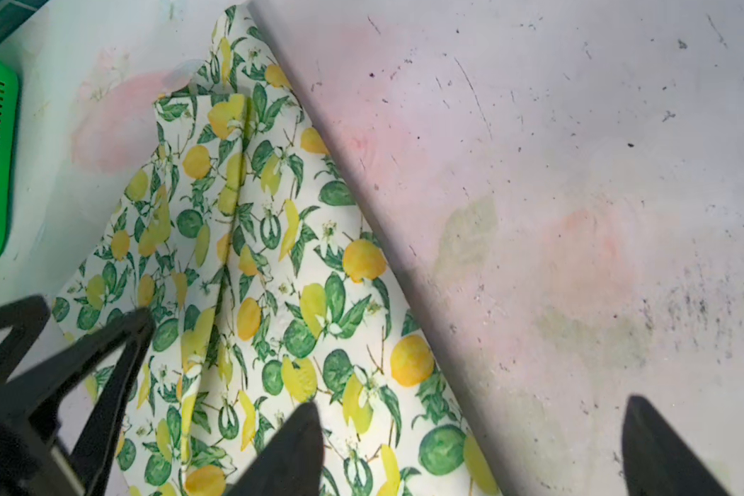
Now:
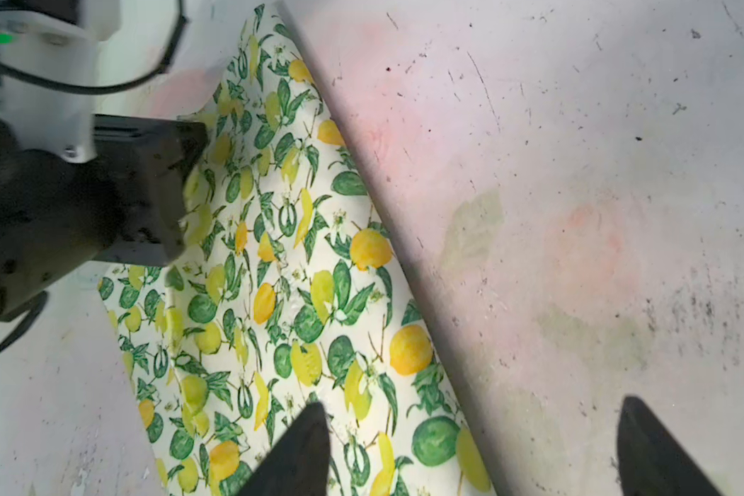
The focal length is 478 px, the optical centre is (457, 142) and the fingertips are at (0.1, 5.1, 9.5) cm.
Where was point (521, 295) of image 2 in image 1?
[519, 300]
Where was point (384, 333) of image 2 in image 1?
[384, 345]
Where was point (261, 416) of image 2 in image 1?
[248, 435]
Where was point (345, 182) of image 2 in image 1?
[333, 192]
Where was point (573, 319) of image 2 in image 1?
[572, 321]
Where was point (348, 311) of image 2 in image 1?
[343, 324]
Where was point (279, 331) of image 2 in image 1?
[267, 347]
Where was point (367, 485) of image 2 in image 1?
out of view
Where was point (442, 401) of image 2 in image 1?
[447, 410]
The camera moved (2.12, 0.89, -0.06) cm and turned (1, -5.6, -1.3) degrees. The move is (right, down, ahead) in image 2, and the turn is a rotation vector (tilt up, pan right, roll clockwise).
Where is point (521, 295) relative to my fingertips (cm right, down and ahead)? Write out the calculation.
Same point in image 1: (519, 300)
Lens distortion: small
Corrected for the turn = (519, 300) rotated by (-1, 5.6, 1.3) degrees = (564, 314)
Shift in x = 564 - 521 = 43 px
Pixels from centre = 564 - 457 = 107 px
Depth = (focal length * move right - pixels from centre * move ahead) / shift = (478 * 2.12 - 107 * (-0.06)) / 43 = (1013.36 - (-6.42)) / 43 = 1019.78 / 43 = 23.7 cm
Right of the camera ≈ 3.1 cm
Down from the camera ≈ 7.1 cm
From the fingertips = (right, down, depth) - fingertips = (3.1, 7.1, 23.7) - (0.1, 5.1, 9.5) = (3.0, 2.0, 14.2) cm
Between the fingers? no
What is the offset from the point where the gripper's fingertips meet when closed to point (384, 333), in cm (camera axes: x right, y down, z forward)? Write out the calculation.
Same point in image 1: (384, 345)
Lens distortion: small
Corrected for the turn = (384, 345) rotated by (-1, 5.6, 1.3) degrees = (426, 352)
Shift in x = 426 - 384 = 42 px
Pixels from centre = 426 - 457 = -31 px
Depth = (focal length * move right - pixels from centre * move ahead) / shift = (478 * 2.12 - (-31) * (-0.06)) / 42 = (1013.36 - 1.86) / 42 = 1011.5 / 42 = 24.1 cm
Right of the camera ≈ -3.7 cm
Down from the camera ≈ 9.0 cm
From the fingertips = (right, down, depth) - fingertips = (-3.7, 9.0, 24.1) - (0.1, 5.1, 9.5) = (-3.8, 3.9, 14.6) cm
Between the fingers? no
